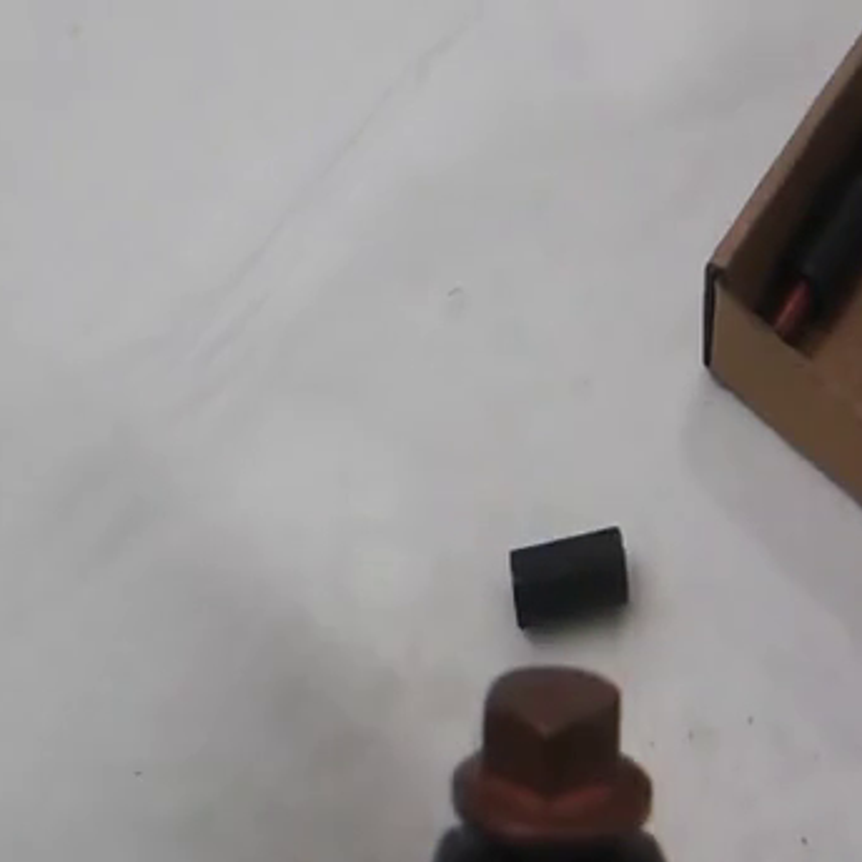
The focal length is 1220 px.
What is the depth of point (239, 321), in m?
0.36
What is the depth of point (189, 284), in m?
0.36
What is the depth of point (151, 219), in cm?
37.4
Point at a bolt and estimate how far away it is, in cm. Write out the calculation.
Position in the image: (550, 778)
Opposite edges: (552, 667), (552, 840)
Apparent size = 840 - 667 = 173 px
True size ≈ 1.6 cm
Depth = focal length · true size / apparent size = 1220 · 1.6 / 173 = 11.3 cm
